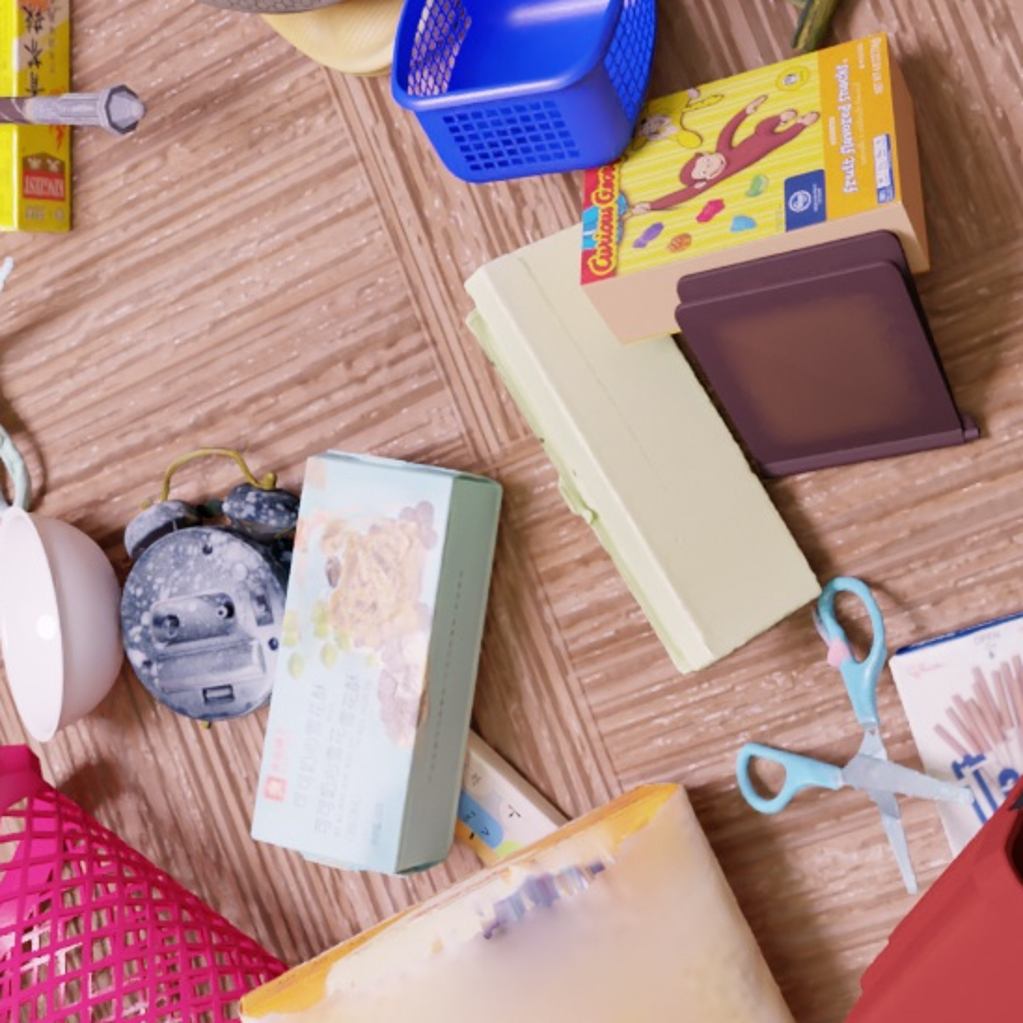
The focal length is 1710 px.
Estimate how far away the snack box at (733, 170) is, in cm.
66.9
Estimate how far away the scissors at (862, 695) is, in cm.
68.7
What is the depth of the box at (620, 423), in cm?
71.2
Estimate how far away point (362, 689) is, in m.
0.72
